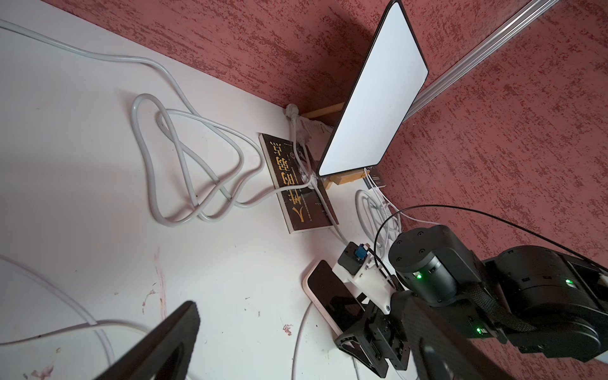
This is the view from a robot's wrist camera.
approach-axis distance from fingertips to the book at column 302, row 209	29.3cm
